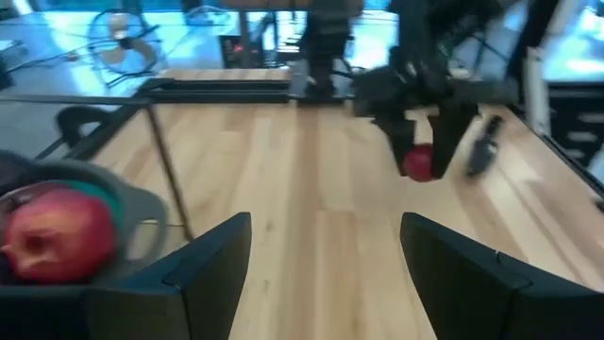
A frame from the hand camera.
Left or right: which way must the jaws travel to line up with the large red fruit near (x=58, y=232)?
[1] left
[2] right

1

Give me the fingertip distance to the held fruit near (x=419, y=162).
[1] 281 millimetres
[2] 419 millimetres
[3] 625 millimetres
[4] 931 millimetres

1

vertical offset of the large red fruit near (x=58, y=232) from the tool axis in the gripper's frame?
[1] up: 22 millimetres
[2] down: 22 millimetres

2

How far forward, along the gripper's axis, is the large red fruit near (x=58, y=232) from the tips of the jaws?
[1] 59 millimetres
[2] 31 millimetres

2

